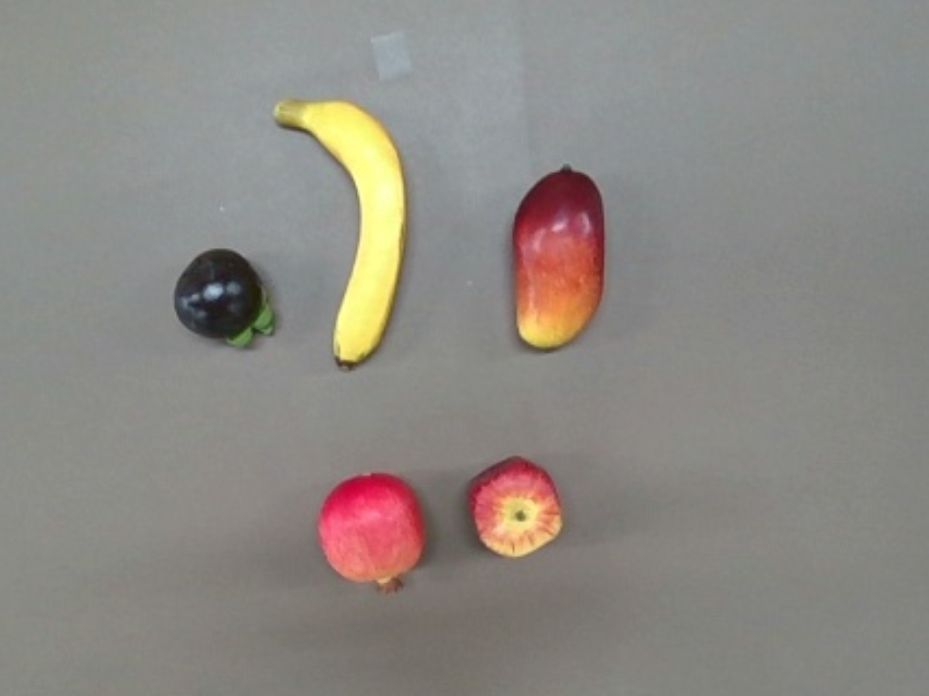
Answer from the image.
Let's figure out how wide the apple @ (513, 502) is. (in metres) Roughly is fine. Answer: About 0.06 metres.
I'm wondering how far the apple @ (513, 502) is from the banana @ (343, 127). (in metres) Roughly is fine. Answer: About 0.28 metres.
